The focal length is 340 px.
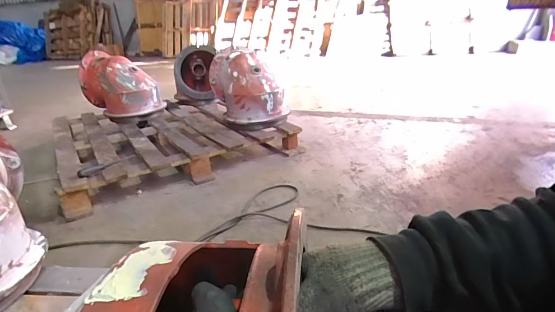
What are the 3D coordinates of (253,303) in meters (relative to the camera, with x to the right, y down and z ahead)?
(-0.017, 0.104, 0.236)

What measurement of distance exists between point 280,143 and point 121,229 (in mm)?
767

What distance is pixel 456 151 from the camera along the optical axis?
1445 millimetres

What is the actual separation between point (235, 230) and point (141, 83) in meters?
1.200

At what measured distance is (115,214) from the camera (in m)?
1.181

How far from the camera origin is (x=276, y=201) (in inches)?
47.59

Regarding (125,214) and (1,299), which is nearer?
(1,299)

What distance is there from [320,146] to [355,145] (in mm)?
167

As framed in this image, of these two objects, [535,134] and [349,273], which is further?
[535,134]

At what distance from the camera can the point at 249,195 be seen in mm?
1291

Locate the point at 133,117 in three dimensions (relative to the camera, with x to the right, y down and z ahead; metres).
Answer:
(-0.809, -0.218, 1.902)

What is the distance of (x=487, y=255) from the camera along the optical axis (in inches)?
11.07

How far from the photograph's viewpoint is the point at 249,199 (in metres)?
1.261

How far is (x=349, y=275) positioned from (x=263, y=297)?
0.087 meters

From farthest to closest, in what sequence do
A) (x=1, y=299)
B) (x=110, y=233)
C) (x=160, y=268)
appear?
(x=110, y=233), (x=1, y=299), (x=160, y=268)

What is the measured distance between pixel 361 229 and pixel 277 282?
2.800ft

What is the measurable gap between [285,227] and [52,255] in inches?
27.89

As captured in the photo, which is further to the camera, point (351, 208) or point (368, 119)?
point (368, 119)

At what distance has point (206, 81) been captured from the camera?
2169mm

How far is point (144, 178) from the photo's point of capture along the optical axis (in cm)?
141.1

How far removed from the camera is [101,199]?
4.416 ft

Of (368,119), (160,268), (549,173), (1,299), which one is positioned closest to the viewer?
(160,268)

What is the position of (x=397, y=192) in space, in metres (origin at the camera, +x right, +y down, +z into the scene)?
(0.435, 0.134, 1.212)
